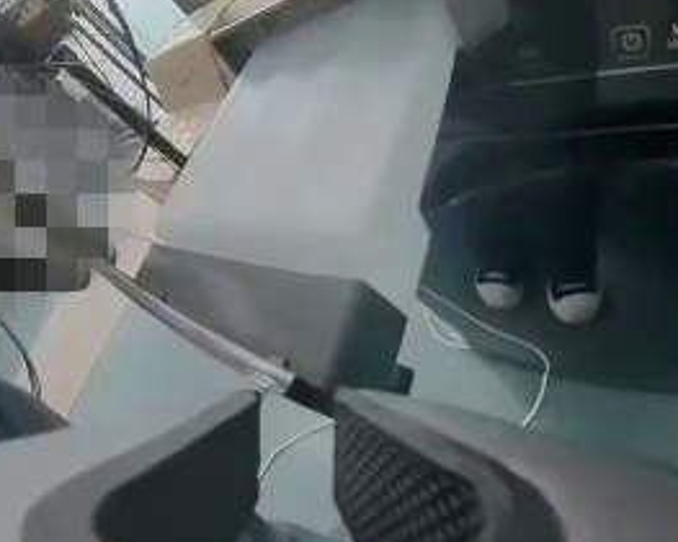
Which of the surface at (83,406) and the surface at (625,122) is the camera farther from?
1: the surface at (625,122)
2: the surface at (83,406)
Answer:
2
Which object lies further away from the lens, the surface at (630,65) or the surface at (171,150)?
1: the surface at (630,65)
2: the surface at (171,150)
Answer:
2
What depth would a depth sensor at the camera report for the surface at (68,383)?
1: 3042 millimeters
2: 1871 millimeters
3: 4948 millimeters
4: 1150 millimeters
Answer:
2
Let me know the depth of the surface at (274,504).
1: 630 millimeters
2: 1543 millimeters
3: 986 millimeters
4: 402 millimeters
Answer:
3
Straight-line distance, the surface at (68,383) to the surface at (625,122)?
1: 2469 millimeters
2: 3486 millimeters
Answer:
1
In this image, is the surface at (462,189) over 200 millimeters away from the camera?
1: No
2: Yes
Answer:
2
